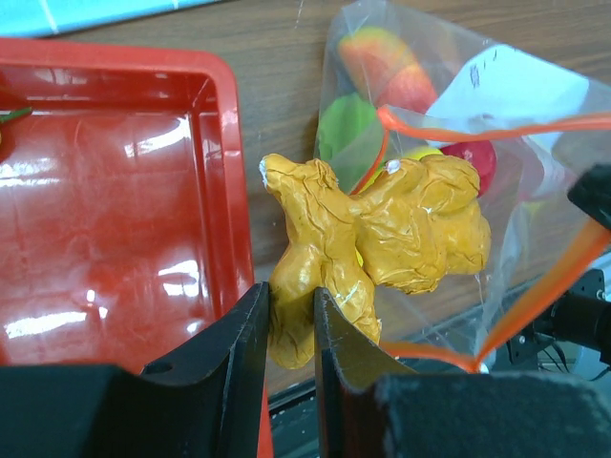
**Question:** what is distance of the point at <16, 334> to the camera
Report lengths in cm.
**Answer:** Approximately 25.5 centimeters

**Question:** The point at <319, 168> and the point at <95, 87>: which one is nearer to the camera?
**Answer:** The point at <319, 168>

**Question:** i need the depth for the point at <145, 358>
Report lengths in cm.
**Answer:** Approximately 29.0 centimeters

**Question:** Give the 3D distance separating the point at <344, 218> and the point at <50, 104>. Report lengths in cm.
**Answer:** Approximately 22.5 centimeters

